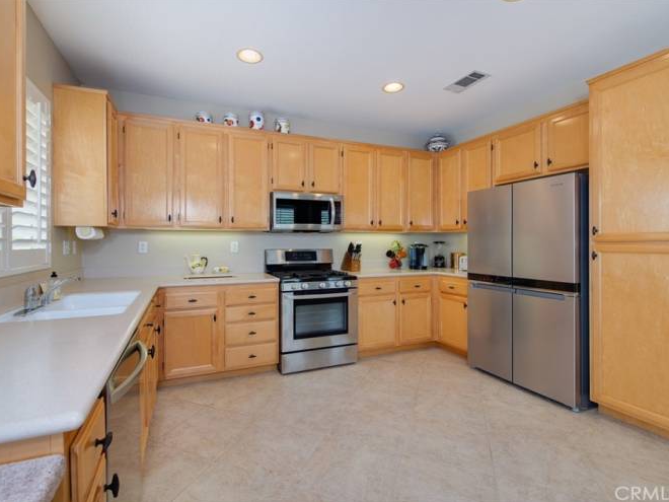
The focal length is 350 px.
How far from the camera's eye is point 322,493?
1703 mm

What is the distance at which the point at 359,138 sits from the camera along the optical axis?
13.7ft

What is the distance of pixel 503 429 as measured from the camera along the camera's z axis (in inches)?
89.4

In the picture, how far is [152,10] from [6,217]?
144 cm

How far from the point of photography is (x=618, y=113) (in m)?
2.27

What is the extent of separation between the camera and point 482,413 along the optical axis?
8.16 ft

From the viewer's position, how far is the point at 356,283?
3.50m

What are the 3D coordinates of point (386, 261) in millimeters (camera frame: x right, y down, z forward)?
(662, 130, 4417)

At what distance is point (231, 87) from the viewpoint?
307 centimetres

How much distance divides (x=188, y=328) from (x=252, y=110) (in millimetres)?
2244

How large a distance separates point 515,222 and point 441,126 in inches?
72.2

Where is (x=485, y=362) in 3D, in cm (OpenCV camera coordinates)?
(137, 102, 318)

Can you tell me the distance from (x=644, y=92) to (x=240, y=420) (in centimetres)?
333

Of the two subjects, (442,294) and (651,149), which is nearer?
(651,149)

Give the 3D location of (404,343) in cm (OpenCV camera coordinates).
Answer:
(77, 101, 380)

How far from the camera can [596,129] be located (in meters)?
2.39

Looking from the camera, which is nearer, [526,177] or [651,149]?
[651,149]

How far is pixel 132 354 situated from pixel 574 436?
8.37 feet

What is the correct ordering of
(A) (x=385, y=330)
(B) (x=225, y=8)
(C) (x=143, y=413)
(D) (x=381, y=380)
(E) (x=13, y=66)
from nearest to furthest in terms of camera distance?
(E) (x=13, y=66)
(C) (x=143, y=413)
(B) (x=225, y=8)
(D) (x=381, y=380)
(A) (x=385, y=330)

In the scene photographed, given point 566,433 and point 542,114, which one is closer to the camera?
point 566,433

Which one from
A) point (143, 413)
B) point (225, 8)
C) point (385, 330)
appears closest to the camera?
point (143, 413)

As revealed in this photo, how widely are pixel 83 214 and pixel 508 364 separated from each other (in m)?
3.54

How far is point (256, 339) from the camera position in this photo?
3.12 metres
